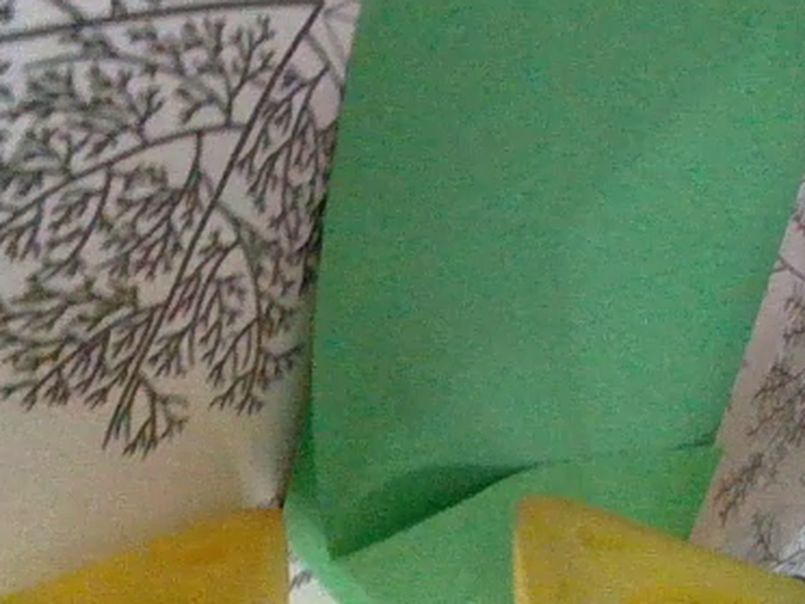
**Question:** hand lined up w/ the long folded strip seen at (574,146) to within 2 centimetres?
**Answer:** No

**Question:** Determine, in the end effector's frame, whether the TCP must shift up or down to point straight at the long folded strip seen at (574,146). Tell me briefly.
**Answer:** Shift up.

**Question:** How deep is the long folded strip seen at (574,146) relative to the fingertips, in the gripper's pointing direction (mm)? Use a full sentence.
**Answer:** Along where the gripper points, the separation between its tips and the long folded strip seen at (574,146) is 37 millimetres.

